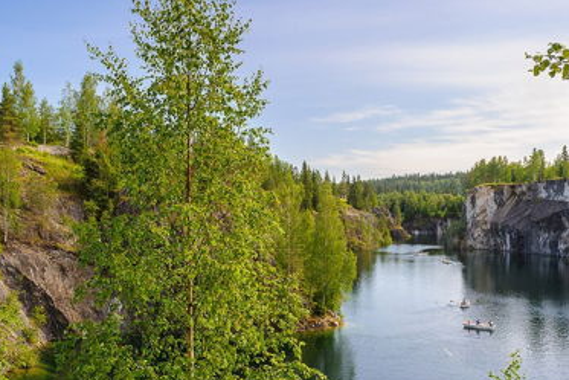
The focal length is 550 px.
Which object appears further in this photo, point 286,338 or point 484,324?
point 484,324

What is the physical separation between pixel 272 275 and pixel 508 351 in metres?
55.7

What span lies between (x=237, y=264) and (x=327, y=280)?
58.6 meters

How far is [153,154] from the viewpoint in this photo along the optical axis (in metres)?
12.8

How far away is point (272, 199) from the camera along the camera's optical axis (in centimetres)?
1315

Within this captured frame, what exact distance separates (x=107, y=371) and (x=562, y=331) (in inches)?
2773

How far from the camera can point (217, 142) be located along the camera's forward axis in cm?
1293

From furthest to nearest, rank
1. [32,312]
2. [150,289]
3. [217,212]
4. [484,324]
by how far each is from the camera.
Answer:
1. [484,324]
2. [32,312]
3. [217,212]
4. [150,289]

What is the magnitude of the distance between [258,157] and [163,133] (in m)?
2.31

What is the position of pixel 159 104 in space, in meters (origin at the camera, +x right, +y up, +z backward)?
(-2.98, 2.02, -12.94)

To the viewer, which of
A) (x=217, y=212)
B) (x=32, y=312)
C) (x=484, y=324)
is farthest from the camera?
(x=484, y=324)

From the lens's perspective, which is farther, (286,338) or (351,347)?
(351,347)

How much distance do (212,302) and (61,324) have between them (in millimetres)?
52508

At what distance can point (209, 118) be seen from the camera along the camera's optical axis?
12999 millimetres

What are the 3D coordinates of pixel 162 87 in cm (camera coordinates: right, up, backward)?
(-287, 239, -1281)

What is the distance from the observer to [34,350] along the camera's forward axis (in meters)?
52.4

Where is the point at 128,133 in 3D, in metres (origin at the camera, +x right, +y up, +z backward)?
(-3.67, 1.32, -12.80)

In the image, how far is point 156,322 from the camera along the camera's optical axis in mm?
12431

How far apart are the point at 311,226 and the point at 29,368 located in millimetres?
38114

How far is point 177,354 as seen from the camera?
1220 cm

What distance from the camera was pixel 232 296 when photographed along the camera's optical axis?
12.1m

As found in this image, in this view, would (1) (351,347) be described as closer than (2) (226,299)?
No

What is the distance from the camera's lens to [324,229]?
7133cm
